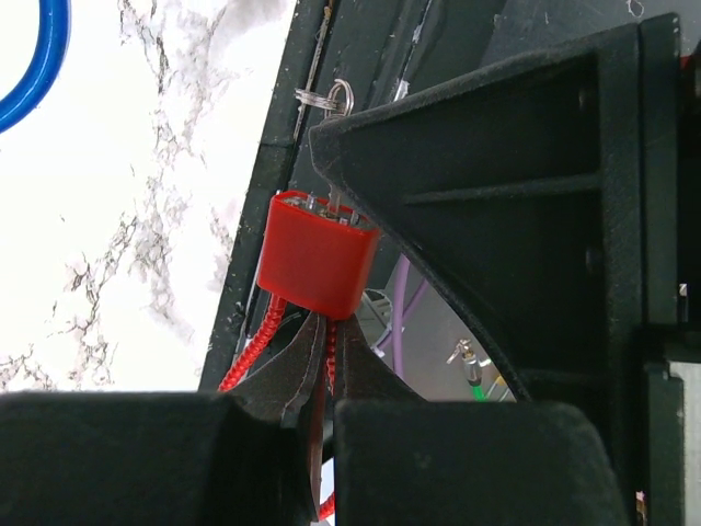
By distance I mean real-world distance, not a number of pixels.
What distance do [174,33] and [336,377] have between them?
24.0 cm

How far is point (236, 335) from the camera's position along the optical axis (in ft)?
1.296

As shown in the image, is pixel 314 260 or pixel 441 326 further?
pixel 441 326

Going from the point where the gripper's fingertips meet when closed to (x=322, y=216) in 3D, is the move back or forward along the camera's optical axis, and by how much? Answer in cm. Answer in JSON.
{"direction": "back", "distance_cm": 2.4}

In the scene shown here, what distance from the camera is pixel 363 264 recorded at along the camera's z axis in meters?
0.127

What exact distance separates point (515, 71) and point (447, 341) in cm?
46.2

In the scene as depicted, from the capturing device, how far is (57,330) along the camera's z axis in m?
0.310

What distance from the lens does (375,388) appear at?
0.081m

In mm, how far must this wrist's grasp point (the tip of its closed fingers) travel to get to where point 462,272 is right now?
60

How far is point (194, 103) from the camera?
0.266 m

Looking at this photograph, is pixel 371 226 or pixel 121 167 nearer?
pixel 371 226

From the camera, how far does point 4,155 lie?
0.789 feet

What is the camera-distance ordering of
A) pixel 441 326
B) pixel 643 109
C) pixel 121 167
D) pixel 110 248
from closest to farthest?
1. pixel 643 109
2. pixel 121 167
3. pixel 110 248
4. pixel 441 326

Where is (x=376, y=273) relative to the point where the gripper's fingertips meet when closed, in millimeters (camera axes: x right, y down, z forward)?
(28, -14, 258)

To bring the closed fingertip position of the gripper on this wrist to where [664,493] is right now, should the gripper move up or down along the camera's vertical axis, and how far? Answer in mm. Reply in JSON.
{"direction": "down", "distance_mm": 17}

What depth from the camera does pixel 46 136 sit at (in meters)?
0.244

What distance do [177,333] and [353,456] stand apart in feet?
1.172

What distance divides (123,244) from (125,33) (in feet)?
0.439

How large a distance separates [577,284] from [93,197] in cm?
28.5

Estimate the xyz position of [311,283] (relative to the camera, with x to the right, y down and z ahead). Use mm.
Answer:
(-13, 5, 131)

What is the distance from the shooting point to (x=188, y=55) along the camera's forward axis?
0.251 meters

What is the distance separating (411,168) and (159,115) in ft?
0.713

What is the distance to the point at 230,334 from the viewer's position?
390 millimetres

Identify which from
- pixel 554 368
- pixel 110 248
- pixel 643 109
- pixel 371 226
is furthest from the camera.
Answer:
pixel 110 248

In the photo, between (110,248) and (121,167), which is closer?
(121,167)

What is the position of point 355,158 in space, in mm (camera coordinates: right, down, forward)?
(1, -29, 115)

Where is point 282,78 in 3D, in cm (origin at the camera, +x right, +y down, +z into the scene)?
(-4.8, -12.7, 28.5)
